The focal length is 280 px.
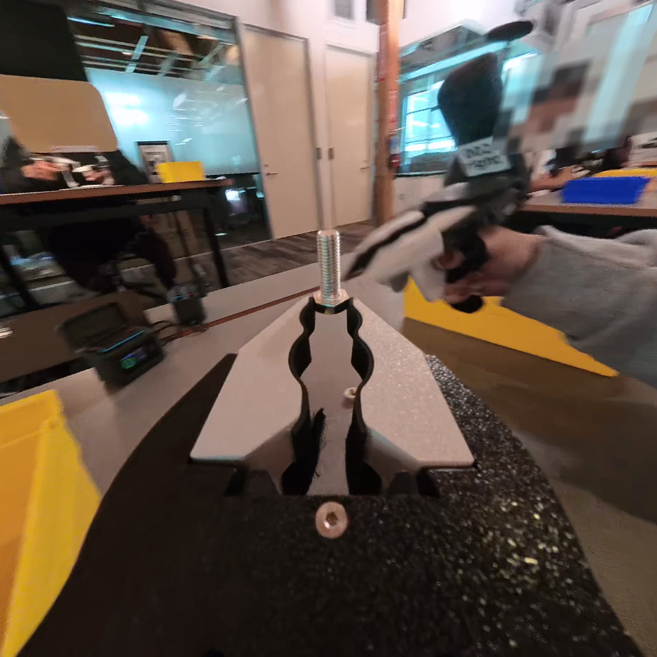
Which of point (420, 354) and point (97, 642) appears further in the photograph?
point (420, 354)

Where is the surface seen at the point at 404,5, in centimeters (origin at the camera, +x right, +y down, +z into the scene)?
(104.2, -442.3, 377.3)

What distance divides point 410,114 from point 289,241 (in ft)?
11.009

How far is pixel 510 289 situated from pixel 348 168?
513.1 cm

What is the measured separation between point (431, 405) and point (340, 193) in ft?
16.983

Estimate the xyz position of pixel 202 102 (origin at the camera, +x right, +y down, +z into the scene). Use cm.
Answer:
(-146.1, -261.5, 318.4)

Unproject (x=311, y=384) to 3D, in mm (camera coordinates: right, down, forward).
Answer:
(-20, 69, 340)

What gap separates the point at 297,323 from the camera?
0.111 meters

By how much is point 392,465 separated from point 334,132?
517.0 cm

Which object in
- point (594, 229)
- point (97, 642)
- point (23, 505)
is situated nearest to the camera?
point (97, 642)

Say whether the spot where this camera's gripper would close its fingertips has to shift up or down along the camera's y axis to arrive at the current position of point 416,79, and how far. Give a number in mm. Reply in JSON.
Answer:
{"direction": "up", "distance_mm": 4243}

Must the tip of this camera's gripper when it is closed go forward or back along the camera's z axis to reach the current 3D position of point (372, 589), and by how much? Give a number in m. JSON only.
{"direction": "back", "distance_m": 0.110}

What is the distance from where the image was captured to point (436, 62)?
4298 millimetres

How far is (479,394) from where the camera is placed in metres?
0.308

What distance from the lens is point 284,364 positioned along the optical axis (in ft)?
0.297

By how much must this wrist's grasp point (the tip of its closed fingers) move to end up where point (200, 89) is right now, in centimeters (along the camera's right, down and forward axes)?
(-145.4, -270.0, 297.5)

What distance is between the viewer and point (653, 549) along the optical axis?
0.179 metres

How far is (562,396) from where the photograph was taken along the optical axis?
29.9 centimetres

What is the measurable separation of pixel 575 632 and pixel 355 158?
5.468 metres

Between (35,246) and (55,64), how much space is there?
299.7 cm

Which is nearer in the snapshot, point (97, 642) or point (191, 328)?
point (97, 642)

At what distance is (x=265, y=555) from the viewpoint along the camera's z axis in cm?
4.5

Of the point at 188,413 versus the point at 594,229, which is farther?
the point at 594,229

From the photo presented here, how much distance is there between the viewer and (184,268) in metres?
3.222

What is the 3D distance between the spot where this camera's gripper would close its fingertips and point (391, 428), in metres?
0.093

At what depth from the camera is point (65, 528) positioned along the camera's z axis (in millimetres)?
148

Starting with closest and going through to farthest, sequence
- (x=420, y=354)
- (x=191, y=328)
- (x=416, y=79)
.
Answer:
(x=420, y=354) < (x=191, y=328) < (x=416, y=79)
